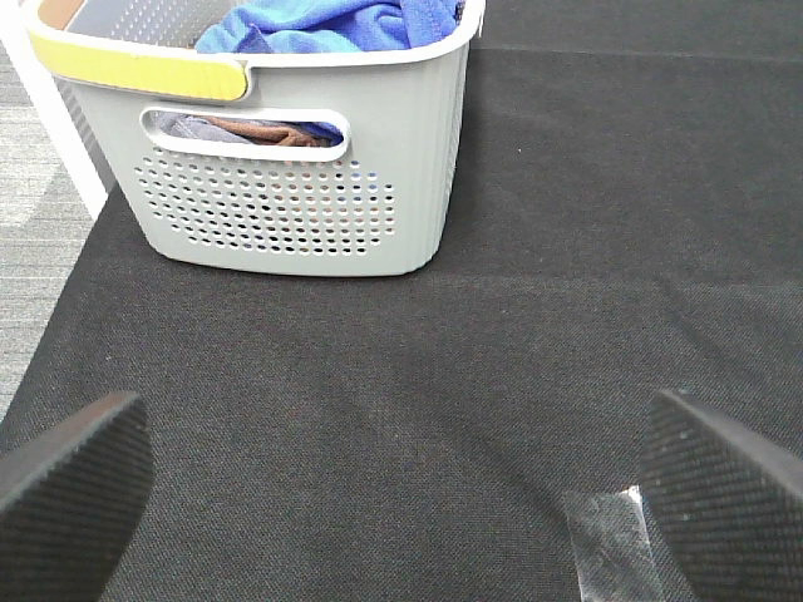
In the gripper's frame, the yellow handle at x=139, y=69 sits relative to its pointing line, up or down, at 6 centimeters up.
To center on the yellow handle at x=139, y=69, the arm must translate left.
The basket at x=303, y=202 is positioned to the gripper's left.
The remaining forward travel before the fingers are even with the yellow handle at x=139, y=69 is 25 centimeters.
